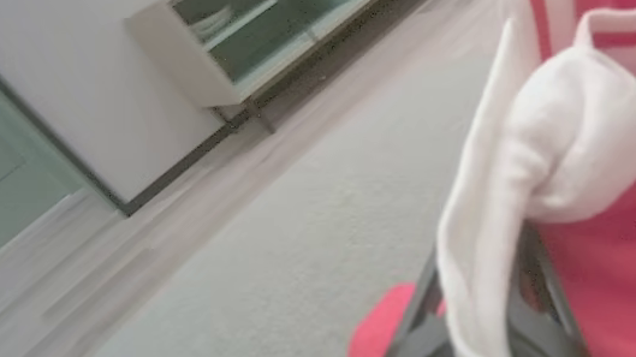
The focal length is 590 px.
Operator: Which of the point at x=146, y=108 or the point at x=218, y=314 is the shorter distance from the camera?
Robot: the point at x=218, y=314
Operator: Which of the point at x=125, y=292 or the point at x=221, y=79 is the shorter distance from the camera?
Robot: the point at x=125, y=292
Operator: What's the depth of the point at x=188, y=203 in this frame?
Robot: 6.6 ft
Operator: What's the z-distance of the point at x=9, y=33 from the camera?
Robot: 6.6 ft
